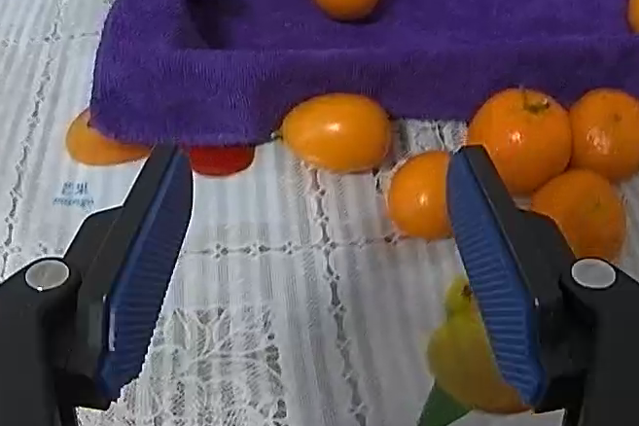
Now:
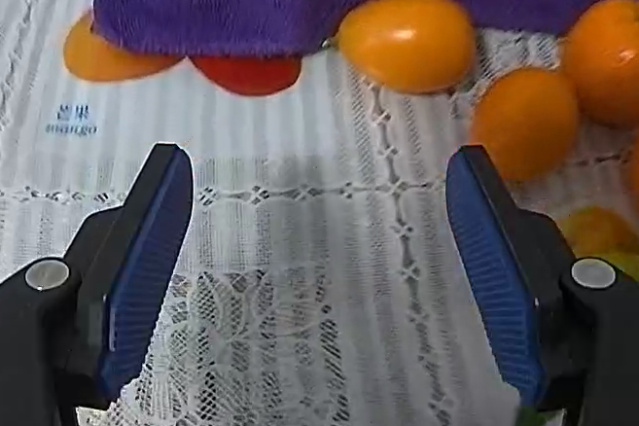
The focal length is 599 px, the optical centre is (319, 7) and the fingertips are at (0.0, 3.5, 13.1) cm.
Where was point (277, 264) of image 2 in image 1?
[234, 303]
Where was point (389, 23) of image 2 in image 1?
[322, 120]
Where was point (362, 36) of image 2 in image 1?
[301, 130]
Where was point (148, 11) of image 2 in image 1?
[133, 111]
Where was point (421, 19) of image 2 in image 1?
[347, 116]
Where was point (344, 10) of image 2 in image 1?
[287, 109]
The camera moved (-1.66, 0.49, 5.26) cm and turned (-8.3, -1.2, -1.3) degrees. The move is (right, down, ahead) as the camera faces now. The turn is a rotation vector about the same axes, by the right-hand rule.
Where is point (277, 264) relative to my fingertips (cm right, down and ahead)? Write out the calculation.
Same point in image 1: (234, 303)
Lens distortion: too large to triangulate
Depth ≈ 15.1 cm
Right of the camera ≈ -1.1 cm
Down from the camera ≈ 6.9 cm
From the fingertips = (right, down, depth) − fingertips = (-1.1, 6.9, 15.1) − (0.0, 3.5, 13.1) = (-1.1, 3.4, 2.0) cm
Between the fingers? no
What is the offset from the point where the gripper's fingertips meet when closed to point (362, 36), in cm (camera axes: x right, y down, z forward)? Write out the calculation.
Same point in image 1: (301, 130)
Lens distortion: small
Corrected for the turn = (301, 130) rotated by (8.3, 1.2, 1.3) degrees = (312, 41)
Parallax in x = 312 − 362 = -50 px
Pixels from centre = 312 − 319 = -7 px
Depth = (focal length × move right − pixels from centre × move ahead) / parallax = (599 × (-1.66) − (-7) × 5.26) / (-50) = (-994.34 − (-36.82)) / (-50) = -957.52 / (-50) = 19.2 cm
Right of the camera = (x − centre x) × depth / focal length = (362 − 319) × 19.2 / 599 = 1.4 cm
Down from the camera = (y − centre y) × depth / focal length = (36 − 7) × 19.2 / 599 = 0.9 cm
From the fingertips = (right, down, depth) − fingertips = (1.4, 0.9, 19.2) − (0.0, 3.5, 13.1) = (1.4, -2.6, 6.1) cm
Between the fingers? no
